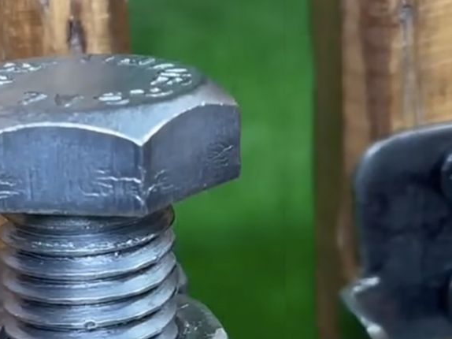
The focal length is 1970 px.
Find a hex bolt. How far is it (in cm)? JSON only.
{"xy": [91, 270], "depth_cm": 21.0}
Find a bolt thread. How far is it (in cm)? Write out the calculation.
Location: (89, 289)
Edge pixels: (5, 293), (176, 284)
Apparent size = √((176 - 5)² + (293 - 284)²) = 171 px
Physical size ≈ 1.8 cm
Distance = focal length · physical size / apparent size = 1970 · 1.8 / 171 = 20.7 cm
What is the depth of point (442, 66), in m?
0.261
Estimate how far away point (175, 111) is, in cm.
20.4
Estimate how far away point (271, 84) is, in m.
0.340
